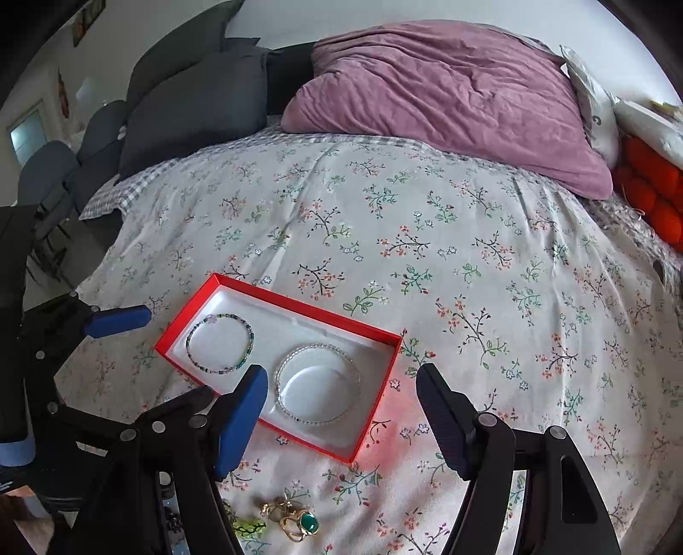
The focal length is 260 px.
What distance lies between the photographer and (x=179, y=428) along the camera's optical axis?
0.215 ft

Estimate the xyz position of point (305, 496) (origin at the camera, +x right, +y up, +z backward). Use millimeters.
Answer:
(-28, -146, -155)

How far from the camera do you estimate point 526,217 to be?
0.930 ft

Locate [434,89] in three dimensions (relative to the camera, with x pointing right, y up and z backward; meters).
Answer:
(0.192, 0.441, -0.396)

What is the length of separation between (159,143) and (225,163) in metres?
0.432

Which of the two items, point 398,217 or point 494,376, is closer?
point 494,376

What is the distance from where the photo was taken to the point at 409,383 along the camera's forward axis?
209 mm

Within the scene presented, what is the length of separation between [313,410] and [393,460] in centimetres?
7.2

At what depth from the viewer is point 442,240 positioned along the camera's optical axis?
29.1cm

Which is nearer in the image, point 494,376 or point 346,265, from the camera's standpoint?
point 494,376

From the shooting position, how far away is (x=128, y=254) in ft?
1.234

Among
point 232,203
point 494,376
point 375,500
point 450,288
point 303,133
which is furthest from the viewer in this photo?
point 303,133

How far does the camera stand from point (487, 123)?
387mm

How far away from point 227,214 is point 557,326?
46.8 cm

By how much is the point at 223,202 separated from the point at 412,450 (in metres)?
0.421

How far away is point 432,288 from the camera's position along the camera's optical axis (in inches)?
10.10

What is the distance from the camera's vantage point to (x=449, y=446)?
0.072 metres

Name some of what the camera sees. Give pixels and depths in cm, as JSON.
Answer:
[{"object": "green stone", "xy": [309, 523], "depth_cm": 13.5}]
